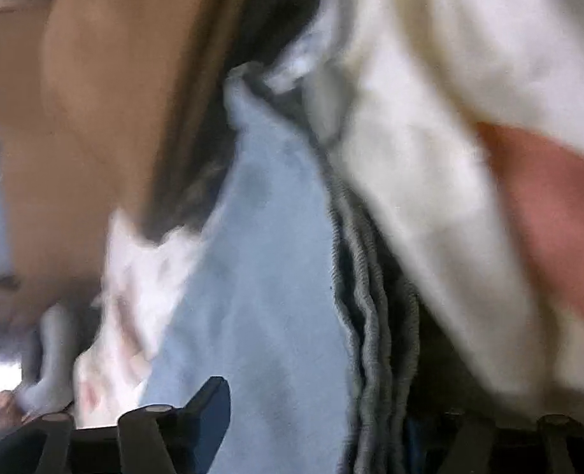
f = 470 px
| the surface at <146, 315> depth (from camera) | 50.8 centimeters. |
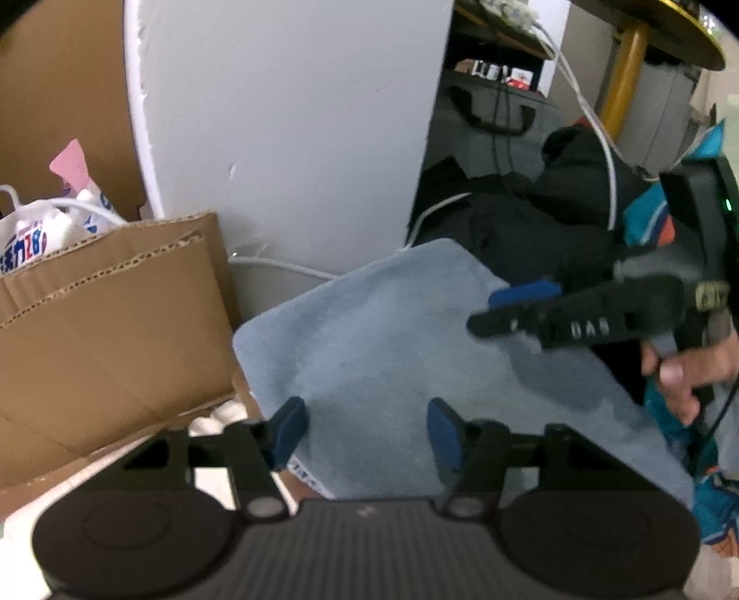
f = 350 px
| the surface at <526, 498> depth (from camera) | 6.0 centimeters. |
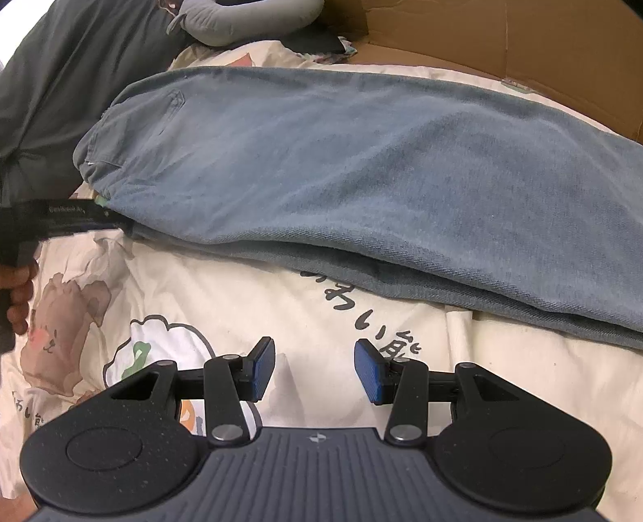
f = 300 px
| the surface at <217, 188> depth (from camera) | 25.5 centimeters. |
